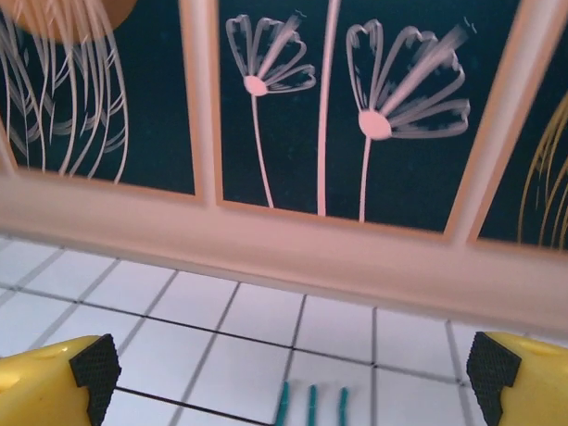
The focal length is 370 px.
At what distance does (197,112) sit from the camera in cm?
47.3

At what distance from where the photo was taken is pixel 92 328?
1.505ft

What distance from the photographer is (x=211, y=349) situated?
0.442 metres

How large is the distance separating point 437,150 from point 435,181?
41 millimetres

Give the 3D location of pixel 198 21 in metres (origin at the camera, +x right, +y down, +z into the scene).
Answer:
(-0.097, -0.218, 0.419)

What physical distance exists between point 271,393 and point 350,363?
103mm

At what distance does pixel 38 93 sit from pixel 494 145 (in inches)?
23.60

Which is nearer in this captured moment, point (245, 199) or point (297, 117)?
point (297, 117)

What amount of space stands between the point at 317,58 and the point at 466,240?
0.300 m

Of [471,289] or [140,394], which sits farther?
[471,289]

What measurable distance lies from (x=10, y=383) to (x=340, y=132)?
1.372ft

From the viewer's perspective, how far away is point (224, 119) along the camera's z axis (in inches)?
18.49

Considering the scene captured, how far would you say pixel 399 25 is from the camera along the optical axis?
1.242 feet

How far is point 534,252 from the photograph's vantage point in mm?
469

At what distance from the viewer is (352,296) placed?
532 millimetres

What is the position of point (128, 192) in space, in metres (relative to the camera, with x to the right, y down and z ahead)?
(-0.239, -0.032, 0.561)

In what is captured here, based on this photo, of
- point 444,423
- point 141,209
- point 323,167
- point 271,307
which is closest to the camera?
point 444,423

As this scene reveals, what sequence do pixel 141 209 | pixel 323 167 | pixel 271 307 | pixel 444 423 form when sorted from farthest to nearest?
pixel 141 209 > pixel 271 307 > pixel 323 167 > pixel 444 423

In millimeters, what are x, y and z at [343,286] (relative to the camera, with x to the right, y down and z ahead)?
(90, 111, 552)

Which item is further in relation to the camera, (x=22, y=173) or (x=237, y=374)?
(x=22, y=173)

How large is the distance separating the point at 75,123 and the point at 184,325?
1.070ft

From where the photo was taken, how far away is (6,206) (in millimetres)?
631

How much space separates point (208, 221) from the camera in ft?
1.819
